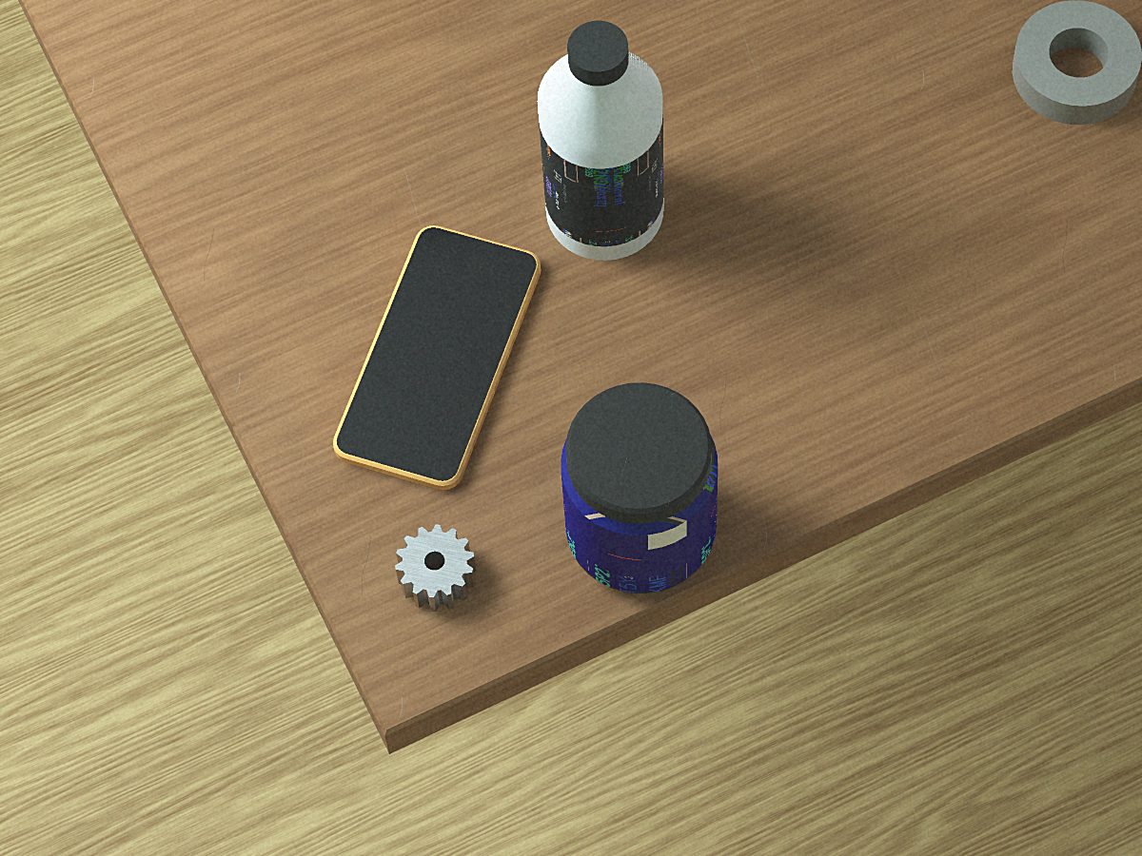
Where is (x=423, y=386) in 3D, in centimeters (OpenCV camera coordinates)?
(-7.7, -2.2, 158.9)

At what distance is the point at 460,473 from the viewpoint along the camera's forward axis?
1.568 metres

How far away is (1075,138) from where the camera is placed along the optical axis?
165.2cm

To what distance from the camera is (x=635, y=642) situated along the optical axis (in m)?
2.302

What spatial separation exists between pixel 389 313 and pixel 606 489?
8.12 inches

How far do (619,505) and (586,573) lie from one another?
0.099 m

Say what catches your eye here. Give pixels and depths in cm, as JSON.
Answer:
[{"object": "gear", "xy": [430, 556], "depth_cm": 154.1}, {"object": "jar", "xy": [639, 488], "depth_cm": 146.1}]

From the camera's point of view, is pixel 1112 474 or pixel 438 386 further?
pixel 1112 474

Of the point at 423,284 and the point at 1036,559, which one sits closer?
the point at 423,284

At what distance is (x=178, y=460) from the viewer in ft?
7.814

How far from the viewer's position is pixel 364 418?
1582mm

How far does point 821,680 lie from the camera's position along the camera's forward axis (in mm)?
2284

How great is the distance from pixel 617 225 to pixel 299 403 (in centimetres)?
19.0

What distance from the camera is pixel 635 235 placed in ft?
5.291

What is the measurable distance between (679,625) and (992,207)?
738 mm

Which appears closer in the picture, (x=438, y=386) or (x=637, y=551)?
(x=637, y=551)

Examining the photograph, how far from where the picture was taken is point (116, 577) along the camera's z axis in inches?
92.10

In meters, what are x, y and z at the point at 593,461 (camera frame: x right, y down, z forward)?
(0.011, 0.016, 1.468)
